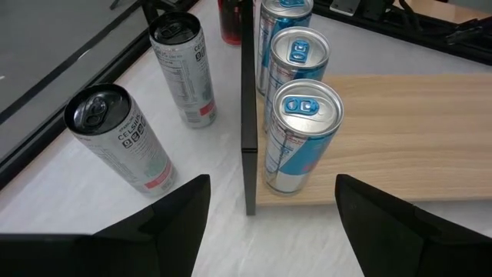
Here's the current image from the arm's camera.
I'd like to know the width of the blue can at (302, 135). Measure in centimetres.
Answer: roughly 5.0 cm
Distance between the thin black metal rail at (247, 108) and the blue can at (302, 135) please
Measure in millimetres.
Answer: roughly 44 mm
